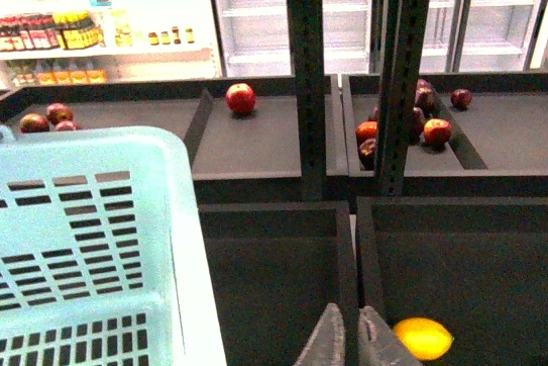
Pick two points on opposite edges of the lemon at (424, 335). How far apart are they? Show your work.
Physical size ≈ 6.8 cm
Edge pixels: (407, 318), (443, 355)
Size in pixels = √((443 - 407)² + (355 - 318)²) = 52 px
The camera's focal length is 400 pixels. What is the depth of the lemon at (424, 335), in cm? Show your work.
Distance = focal length × physical size / size in pixels = 400 × 6.8 / 52 = 52.3 cm
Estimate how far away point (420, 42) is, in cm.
63.1
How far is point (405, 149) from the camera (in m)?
0.746
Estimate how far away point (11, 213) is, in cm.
30.5
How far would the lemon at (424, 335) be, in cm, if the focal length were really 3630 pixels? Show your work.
Distance = focal length × physical size / size in pixels = 3630 × 6.8 / 52 = 474.7 cm
